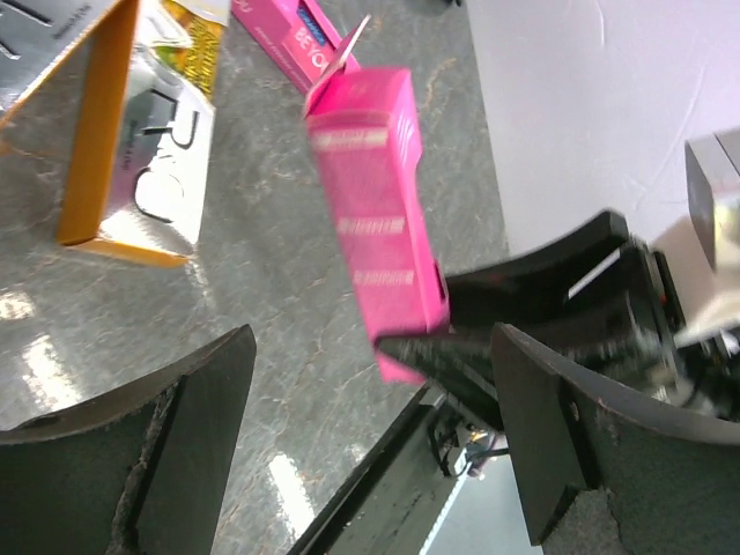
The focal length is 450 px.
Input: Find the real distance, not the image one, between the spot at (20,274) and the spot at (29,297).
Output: roughly 11 mm
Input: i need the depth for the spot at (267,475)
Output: roughly 311 mm
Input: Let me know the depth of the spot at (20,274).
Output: roughly 199 mm
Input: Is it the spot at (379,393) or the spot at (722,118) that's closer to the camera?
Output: the spot at (379,393)
